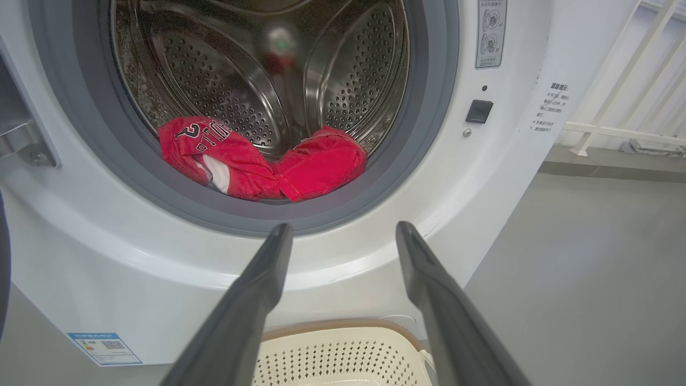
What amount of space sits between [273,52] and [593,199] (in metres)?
1.291

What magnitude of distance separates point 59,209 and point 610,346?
0.953 m

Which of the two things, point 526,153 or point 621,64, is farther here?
point 621,64

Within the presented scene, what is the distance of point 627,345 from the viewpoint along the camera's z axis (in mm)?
539

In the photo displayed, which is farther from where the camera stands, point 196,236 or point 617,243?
point 617,243

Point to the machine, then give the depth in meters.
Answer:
(343, 228), 0.317 meters

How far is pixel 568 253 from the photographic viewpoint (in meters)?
0.759

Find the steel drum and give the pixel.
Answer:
(343, 80)

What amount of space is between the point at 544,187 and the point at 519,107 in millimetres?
1056

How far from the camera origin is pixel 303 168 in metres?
0.326

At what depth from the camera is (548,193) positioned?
101.8 centimetres

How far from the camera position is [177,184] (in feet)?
0.874

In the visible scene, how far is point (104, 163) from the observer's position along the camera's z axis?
221mm

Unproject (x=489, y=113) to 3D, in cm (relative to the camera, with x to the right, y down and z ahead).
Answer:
(14.0, -6.9, 24.9)

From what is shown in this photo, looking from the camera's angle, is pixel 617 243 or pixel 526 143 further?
pixel 617 243

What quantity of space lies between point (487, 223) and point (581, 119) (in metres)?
1.294

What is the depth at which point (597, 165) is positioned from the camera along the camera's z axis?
3.835ft

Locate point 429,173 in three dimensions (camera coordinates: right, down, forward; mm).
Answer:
(93, -13, 283)

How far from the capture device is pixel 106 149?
0.214m
